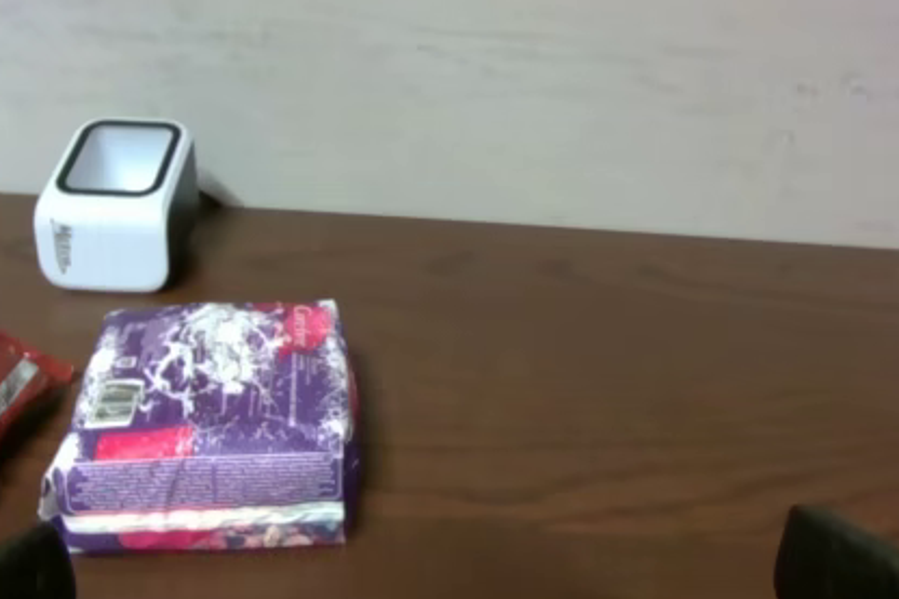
If the camera pans right, will the purple snack pack drift toward the middle of the frame?

no

To get the purple snack pack out of the picture by the longest sideways route, do I slide it right or left?

right

To slip past the white barcode scanner without contact, should the gripper travel along the left or right part of the frame?

right

Which edge of the photo, right or left, is the white barcode scanner farther from?

right

If the white barcode scanner and the purple snack pack were lined up directly in front of the lens without changing how far each is from it, which would stay fully visible, the white barcode scanner or the purple snack pack?

the purple snack pack

Is `depth(the purple snack pack) - depth(the white barcode scanner)` positive or negative?

negative

